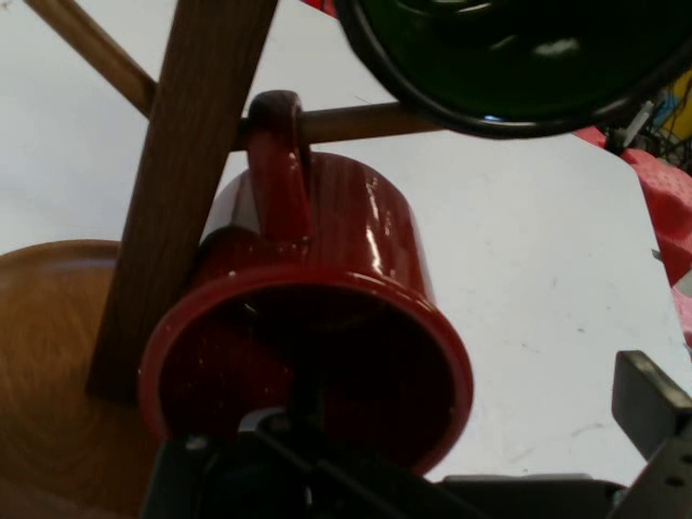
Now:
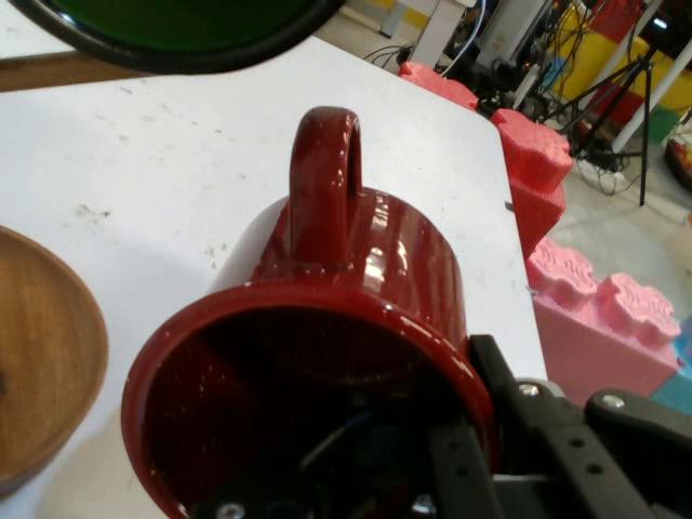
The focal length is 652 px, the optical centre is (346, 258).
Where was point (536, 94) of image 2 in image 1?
[648, 132]
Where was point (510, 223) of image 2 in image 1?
[660, 272]
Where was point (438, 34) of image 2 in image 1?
hidden
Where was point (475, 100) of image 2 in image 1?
[602, 139]
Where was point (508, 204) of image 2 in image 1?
[656, 252]
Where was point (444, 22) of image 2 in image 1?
hidden
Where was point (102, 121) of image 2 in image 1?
hidden
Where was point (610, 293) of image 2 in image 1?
out of view
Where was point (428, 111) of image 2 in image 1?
[564, 151]
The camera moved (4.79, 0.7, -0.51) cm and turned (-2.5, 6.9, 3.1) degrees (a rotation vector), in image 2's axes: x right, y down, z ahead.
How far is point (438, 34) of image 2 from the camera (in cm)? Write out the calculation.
Same point in image 1: hidden, so can't triangulate
Estimated depth ≈ 143.5 cm
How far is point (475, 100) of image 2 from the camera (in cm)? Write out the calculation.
Same point in image 1: (602, 139)
Lens distortion: small
Corrected for the turn = (602, 139) rotated by (2.5, -6.9, -3.1) degrees = (510, 103)
Shift in x = 510 - 475 = 35 px
Pixels from centre = 510 - 346 = 164 px
Depth = (focal length * move right - pixels from centre * move ahead) / shift = (652 * 4.79 - 164 * (-0.51)) / 35 = (3123.08 - (-83.64)) / 35 = 3206.72 / 35 = 91.6 cm
